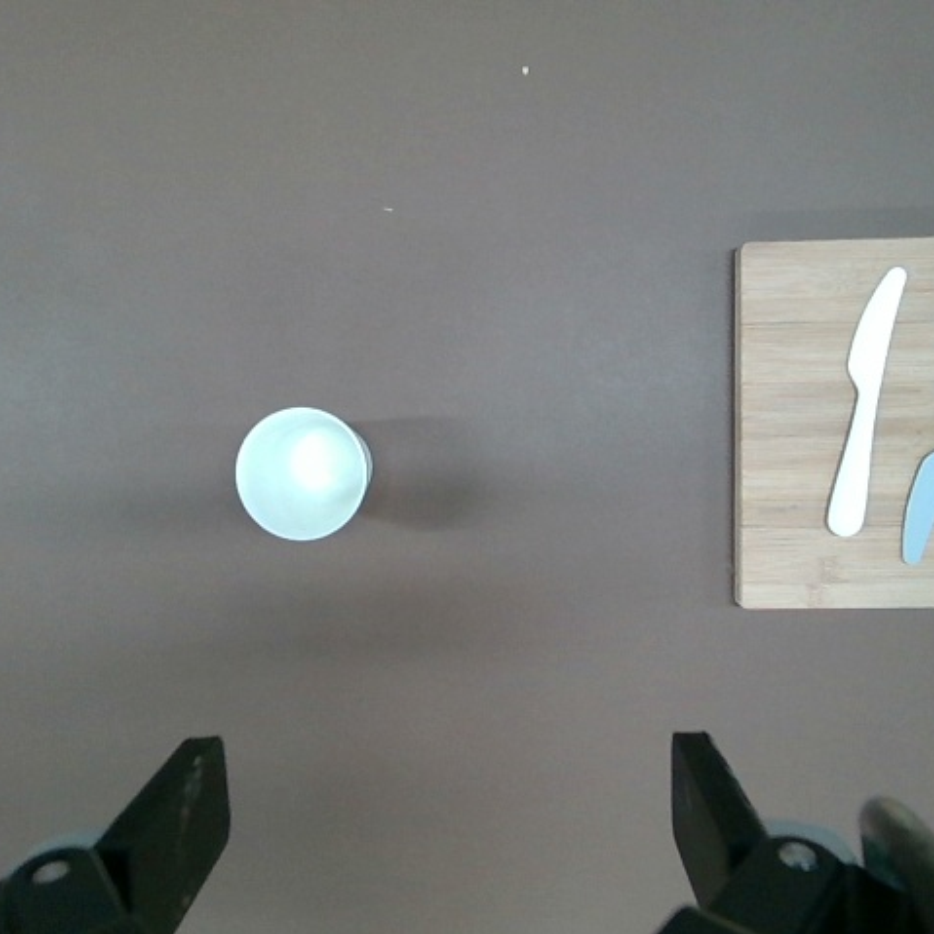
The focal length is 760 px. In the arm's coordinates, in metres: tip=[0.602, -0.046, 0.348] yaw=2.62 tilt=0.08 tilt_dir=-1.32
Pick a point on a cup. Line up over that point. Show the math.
Cup: pixel (305, 467)
Spot straight below the gripper: (507, 530)
Offset right in the image ≈ -0.135 m
Offset up in the image ≈ 0.045 m
Image right, in the arm's axes = (cos(yaw), sin(yaw)) = (cos(2.62), sin(2.62)) = (-0.867, 0.498)
Image up, in the arm's axes = (-sin(yaw), cos(yaw)) = (-0.498, -0.867)
Move = offset right × image right + offset up × image up = -0.135 × (-0.867, 0.498) + 0.045 × (-0.498, -0.867) = (0.095, -0.106) m
New position = tip + move = (0.602, -0.046) + (0.095, -0.106) = (0.697, -0.152) m
Length of the move = √(0.095² + (-0.106)²) = 0.142 m
Already lined up (within 0.02 m)? 0.142 ≥ 0.02, so no
